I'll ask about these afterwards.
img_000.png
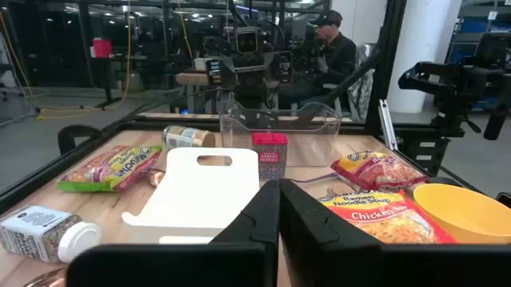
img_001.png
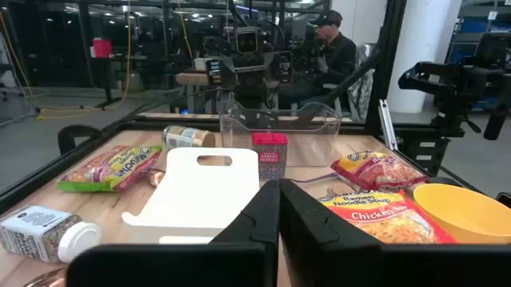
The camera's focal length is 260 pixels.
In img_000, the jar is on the left.
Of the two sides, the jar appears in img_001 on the left.
